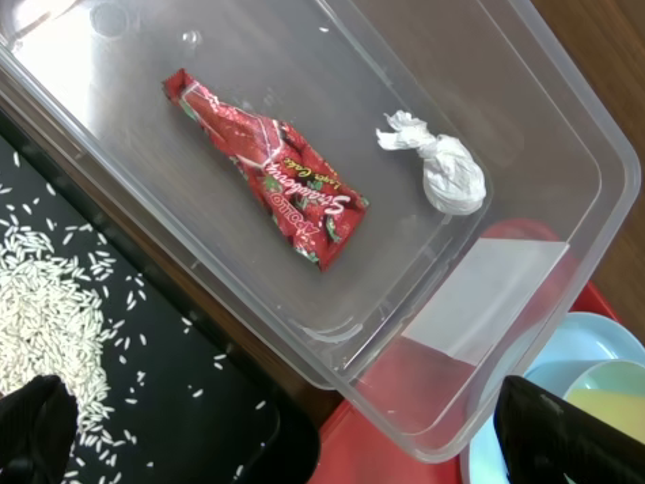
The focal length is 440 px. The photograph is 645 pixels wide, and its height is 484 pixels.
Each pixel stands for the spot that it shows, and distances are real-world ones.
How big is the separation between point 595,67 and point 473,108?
17.3 cm

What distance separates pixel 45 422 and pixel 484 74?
255 millimetres

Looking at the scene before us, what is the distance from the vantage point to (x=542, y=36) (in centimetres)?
21.2

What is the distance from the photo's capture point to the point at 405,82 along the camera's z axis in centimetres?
29.4

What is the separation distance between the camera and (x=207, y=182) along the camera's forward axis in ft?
0.816

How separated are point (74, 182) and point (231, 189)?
0.274 feet

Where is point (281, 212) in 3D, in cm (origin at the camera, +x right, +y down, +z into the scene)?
(-2.4, -1.7, 25.3)

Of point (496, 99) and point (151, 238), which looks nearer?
point (151, 238)

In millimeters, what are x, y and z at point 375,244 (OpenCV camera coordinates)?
(33, 1, 287)

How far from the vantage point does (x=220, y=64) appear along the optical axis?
0.255 m

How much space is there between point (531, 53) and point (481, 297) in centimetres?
12.3

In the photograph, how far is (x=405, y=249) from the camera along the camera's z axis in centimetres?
29.5

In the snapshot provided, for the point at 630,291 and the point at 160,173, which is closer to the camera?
the point at 160,173

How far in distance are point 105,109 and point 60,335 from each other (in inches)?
4.81

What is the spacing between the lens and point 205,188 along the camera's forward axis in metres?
0.249

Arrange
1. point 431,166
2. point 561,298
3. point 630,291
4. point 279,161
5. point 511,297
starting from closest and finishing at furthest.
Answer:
point 561,298 < point 511,297 < point 279,161 < point 431,166 < point 630,291

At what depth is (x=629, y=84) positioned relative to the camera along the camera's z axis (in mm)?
388

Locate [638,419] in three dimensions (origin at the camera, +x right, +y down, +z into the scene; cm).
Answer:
(18.3, 10.3, 26.9)

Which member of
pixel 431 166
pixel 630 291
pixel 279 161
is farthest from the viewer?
pixel 630 291

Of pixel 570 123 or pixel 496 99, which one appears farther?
pixel 496 99

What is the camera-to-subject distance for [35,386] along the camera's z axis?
0.080 meters

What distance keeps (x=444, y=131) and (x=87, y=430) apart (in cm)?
27.8

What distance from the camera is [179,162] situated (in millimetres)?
244
